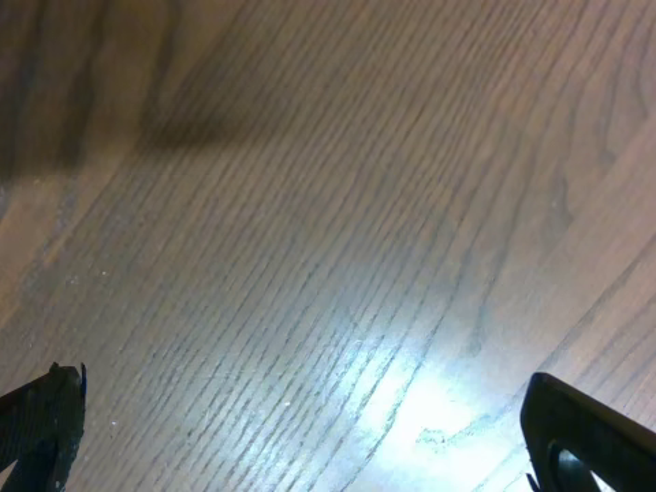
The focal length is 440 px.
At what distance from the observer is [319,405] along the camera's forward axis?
0.658ft

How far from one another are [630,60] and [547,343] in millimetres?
142

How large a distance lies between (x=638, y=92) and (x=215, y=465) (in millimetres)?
264

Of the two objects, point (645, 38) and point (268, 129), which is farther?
point (645, 38)

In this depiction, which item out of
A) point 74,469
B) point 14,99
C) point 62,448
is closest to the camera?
point 62,448

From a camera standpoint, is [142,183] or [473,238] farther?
[473,238]

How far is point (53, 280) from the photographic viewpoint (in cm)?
16.3

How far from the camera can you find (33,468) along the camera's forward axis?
0.262 feet

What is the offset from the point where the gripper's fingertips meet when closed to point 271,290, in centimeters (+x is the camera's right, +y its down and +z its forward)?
(-1.8, -1.6, 9.2)

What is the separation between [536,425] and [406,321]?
0.113 meters

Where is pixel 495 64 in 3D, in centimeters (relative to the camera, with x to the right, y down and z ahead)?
(7.3, -8.0, 19.8)

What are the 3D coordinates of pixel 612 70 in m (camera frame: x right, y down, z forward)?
(0.134, -0.083, 0.215)

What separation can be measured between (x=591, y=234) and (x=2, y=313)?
0.264 meters

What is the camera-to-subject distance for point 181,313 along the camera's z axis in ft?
0.583

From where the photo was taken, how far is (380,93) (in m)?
0.186

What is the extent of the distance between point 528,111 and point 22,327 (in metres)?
0.232

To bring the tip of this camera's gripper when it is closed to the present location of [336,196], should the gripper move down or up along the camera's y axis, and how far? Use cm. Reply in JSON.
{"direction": "up", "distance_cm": 5.5}

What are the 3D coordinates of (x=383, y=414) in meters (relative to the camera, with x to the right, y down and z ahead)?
(0.026, 0.079, 0.211)

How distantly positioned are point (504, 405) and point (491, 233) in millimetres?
89

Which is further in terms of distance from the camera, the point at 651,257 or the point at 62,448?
the point at 651,257

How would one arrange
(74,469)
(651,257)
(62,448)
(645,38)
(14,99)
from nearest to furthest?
(62,448)
(14,99)
(74,469)
(645,38)
(651,257)

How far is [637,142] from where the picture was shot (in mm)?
225

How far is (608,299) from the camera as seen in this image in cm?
23.6

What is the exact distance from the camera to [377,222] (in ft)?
0.638

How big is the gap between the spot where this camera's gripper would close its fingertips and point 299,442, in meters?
0.120

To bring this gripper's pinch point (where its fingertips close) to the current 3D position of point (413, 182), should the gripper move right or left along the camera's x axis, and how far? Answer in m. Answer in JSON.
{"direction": "right", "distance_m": 0.043}

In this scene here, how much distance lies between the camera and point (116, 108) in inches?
6.29
